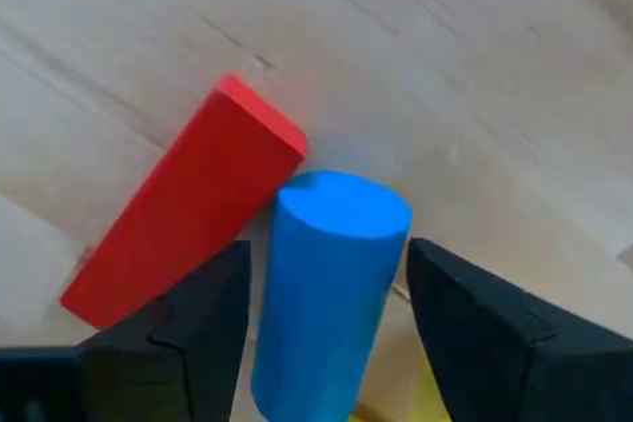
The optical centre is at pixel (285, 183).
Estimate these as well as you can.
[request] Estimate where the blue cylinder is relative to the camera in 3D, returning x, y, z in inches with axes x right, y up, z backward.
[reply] (0.3, -0.8, -3.6)
